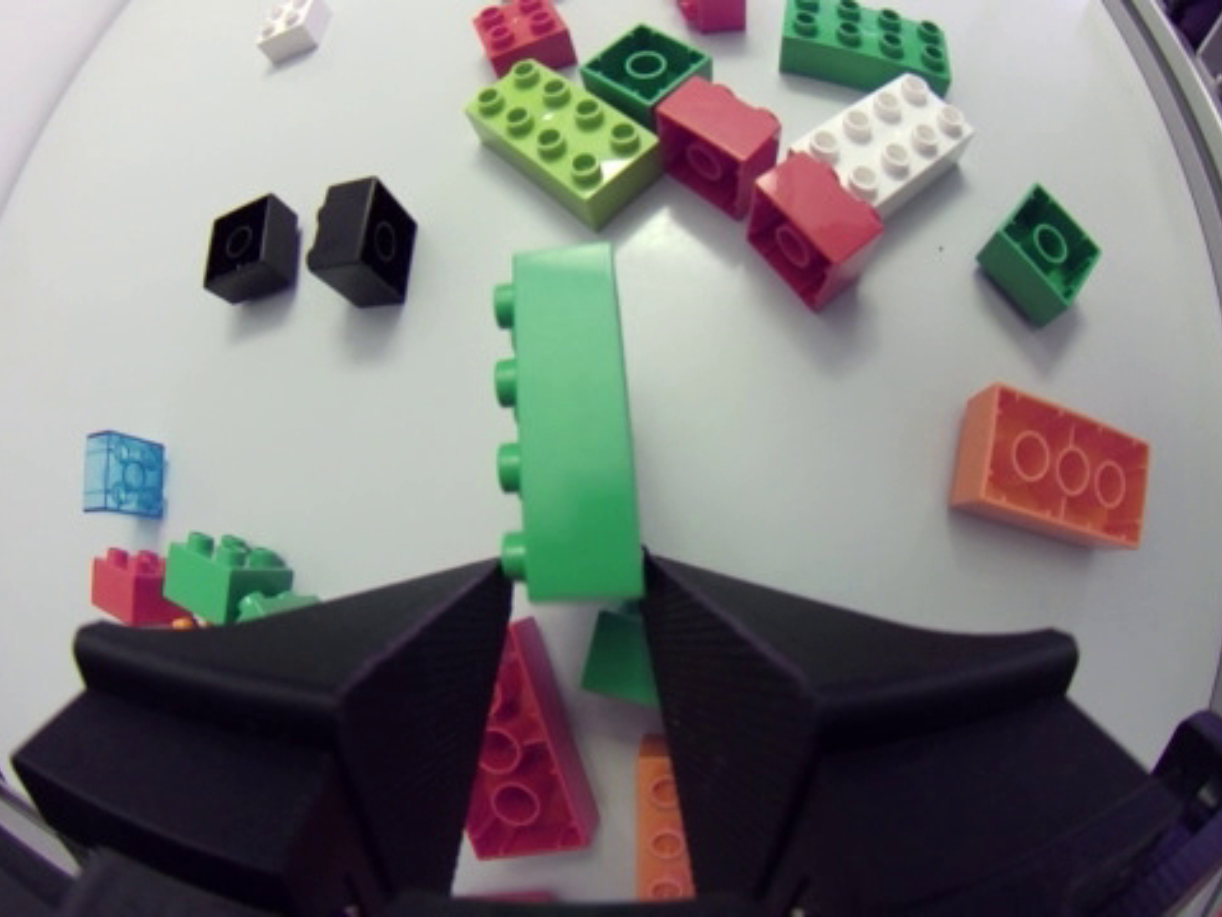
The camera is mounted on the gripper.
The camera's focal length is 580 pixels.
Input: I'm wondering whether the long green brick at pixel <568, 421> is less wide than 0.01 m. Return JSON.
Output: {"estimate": false}
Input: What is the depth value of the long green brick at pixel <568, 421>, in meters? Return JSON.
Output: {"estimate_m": 0.109}
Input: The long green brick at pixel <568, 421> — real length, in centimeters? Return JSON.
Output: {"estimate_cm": 6.9}
